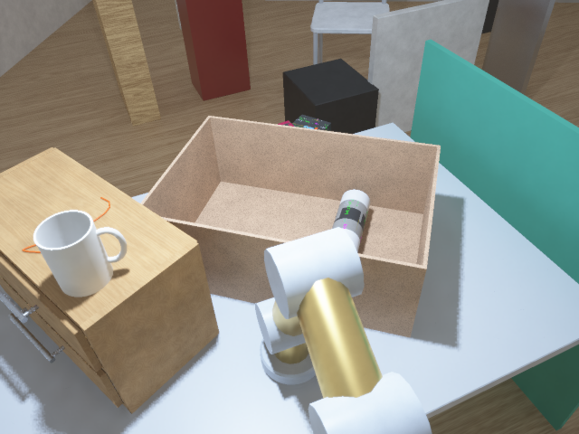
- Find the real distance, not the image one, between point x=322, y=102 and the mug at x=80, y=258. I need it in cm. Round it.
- 173 centimetres
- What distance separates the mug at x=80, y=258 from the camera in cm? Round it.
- 73 centimetres
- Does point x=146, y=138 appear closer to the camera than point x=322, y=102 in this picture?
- nope
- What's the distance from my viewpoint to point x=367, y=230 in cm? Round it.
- 125 centimetres
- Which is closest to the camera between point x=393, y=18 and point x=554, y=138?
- point x=554, y=138
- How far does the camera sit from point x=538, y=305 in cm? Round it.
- 107 centimetres
